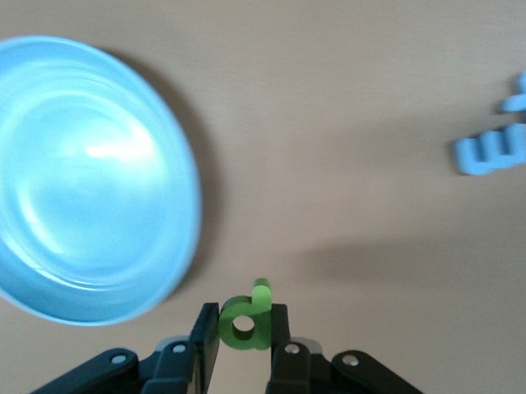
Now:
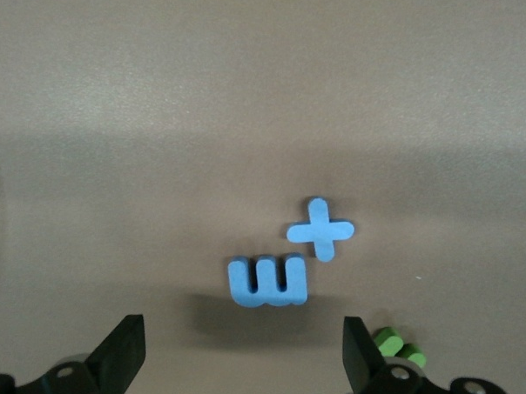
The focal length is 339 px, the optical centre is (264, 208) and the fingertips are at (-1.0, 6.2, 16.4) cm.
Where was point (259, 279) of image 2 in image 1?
[488, 149]
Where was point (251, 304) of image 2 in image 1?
[482, 172]
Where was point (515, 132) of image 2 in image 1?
out of view
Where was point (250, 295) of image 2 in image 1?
[481, 164]
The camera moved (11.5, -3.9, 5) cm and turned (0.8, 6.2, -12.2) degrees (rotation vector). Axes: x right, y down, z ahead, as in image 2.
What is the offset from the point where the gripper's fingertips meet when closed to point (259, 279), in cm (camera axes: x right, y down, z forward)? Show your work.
In image 1: (488, 149)
Lens distortion: small
Without the rotation = (488, 149) rotated by (-0.8, -6.2, 12.2) degrees = (445, 199)
Disparity in x = 445 - 259 = 186 px
Pixels from centre = 445 - 264 = 181 px
Depth = (focal length * move right - pixels from centre * move ahead) / disparity = (339 * 11.5 - 181 * 5) / 186 = (3898.5 - 905) / 186 = 2993.5 / 186 = 16.1 cm
Right of the camera = (x - centre x) * depth / focal length = (259 - 264) * 16.1 / 339 = -0.2 cm
Down from the camera = (y - centre y) * depth / focal length = (279 - 208) * 16.1 / 339 = 3.4 cm
Offset = (right, down, depth) - fingertips = (-0.2, 3.4, 16.1) - (-1.0, 6.2, 16.4) = (0.8, -2.8, -0.3) cm
Between the fingers? no
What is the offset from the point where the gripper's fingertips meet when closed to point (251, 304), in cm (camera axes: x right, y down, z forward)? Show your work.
In image 1: (482, 172)
Lens distortion: small
Without the rotation = (482, 172) rotated by (-0.8, -6.2, 12.2) degrees = (435, 219)
Disparity in x = 435 - 251 = 184 px
Pixels from centre = 435 - 264 = 171 px
Depth = (focal length * move right - pixels from centre * move ahead) / disparity = (339 * 11.5 - 171 * 5) / 184 = (3898.5 - 855) / 184 = 3043.5 / 184 = 16.5 cm
Right of the camera = (x - centre x) * depth / focal length = (251 - 264) * 16.5 / 339 = -0.6 cm
Down from the camera = (y - centre y) * depth / focal length = (304 - 208) * 16.5 / 339 = 4.7 cm
Offset = (right, down, depth) - fingertips = (-0.6, 4.7, 16.5) - (-1.0, 6.2, 16.4) = (0.4, -1.5, 0.1) cm
Between the fingers? maybe
